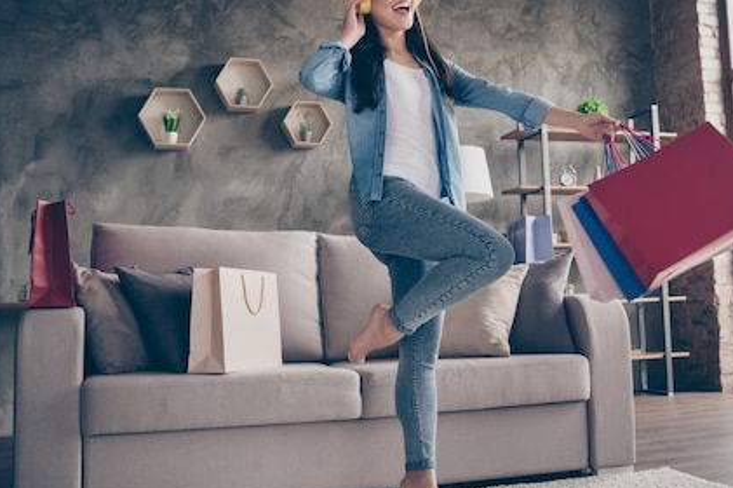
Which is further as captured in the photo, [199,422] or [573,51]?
[573,51]

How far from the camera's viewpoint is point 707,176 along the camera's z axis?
1.71 meters

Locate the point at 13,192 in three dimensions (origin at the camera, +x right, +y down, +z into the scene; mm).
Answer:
(-1880, -277, 4774)

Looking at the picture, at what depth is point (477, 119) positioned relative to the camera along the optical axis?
217 inches

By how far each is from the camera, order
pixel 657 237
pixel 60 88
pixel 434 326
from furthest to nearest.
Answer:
pixel 60 88
pixel 434 326
pixel 657 237

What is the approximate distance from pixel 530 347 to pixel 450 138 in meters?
1.14

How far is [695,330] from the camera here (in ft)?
17.9

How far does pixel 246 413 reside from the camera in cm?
243

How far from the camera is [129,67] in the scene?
16.4ft

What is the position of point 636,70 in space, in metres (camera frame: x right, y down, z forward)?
(1.85, -1.19, 5.81)

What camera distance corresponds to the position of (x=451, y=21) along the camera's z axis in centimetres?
552

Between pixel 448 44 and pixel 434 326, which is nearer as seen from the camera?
pixel 434 326

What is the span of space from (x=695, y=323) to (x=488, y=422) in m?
3.31

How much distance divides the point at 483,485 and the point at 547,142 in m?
3.07

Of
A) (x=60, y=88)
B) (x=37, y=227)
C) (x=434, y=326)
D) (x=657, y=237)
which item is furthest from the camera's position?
(x=60, y=88)

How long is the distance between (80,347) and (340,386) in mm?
712

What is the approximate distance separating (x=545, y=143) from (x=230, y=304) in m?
3.06

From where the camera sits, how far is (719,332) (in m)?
5.26

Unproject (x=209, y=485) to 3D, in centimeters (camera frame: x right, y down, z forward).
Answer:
(-42, 66, 242)

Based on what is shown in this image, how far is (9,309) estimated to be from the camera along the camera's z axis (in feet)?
14.2

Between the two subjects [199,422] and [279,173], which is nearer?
[199,422]

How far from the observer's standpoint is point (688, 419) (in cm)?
404

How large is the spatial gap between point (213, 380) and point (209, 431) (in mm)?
140
